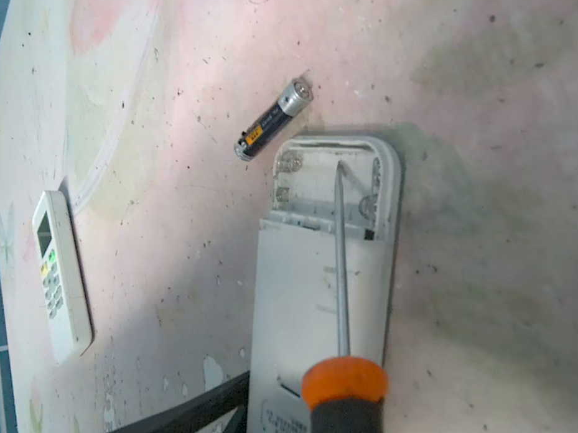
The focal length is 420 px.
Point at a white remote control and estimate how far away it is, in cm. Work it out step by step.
Location: (53, 221)
Opposite edges: (48, 191), (75, 354)
Size in pixels = sqrt((75 - 48)^2 + (354 - 191)^2) = 165 px
Real size ≈ 12.9 cm
Depth = focal length * real size / size in pixels = 420 * 12.9 / 165 = 32.8 cm
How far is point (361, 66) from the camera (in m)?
0.15
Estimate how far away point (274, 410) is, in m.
0.15
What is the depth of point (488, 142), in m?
0.12
